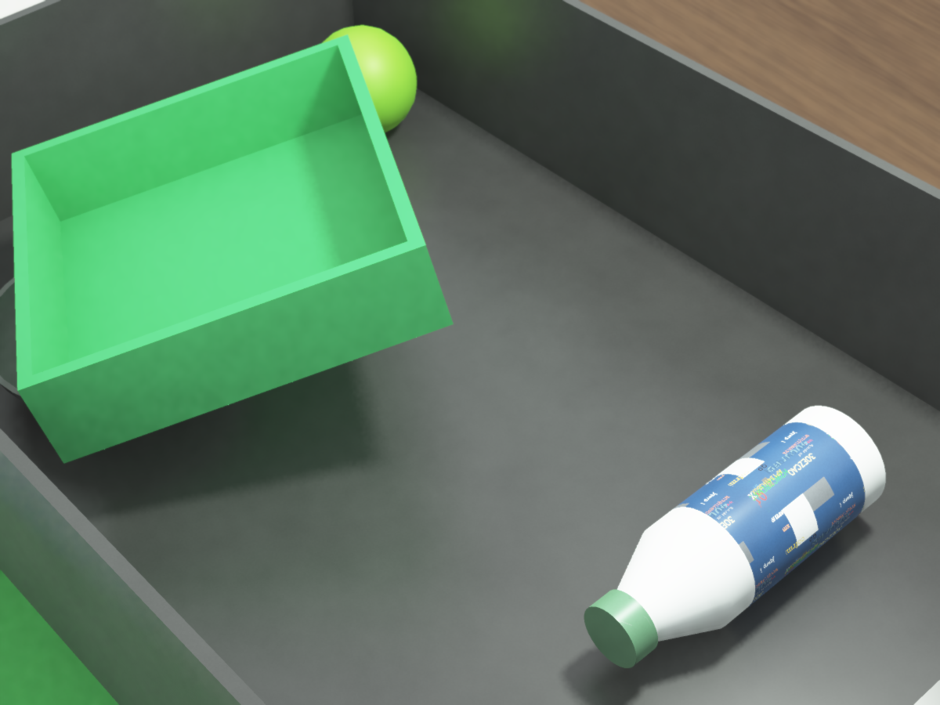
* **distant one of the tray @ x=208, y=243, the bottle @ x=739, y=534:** the tray
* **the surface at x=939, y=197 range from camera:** 70.5 centimetres
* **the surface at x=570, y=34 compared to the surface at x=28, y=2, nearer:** the surface at x=570, y=34
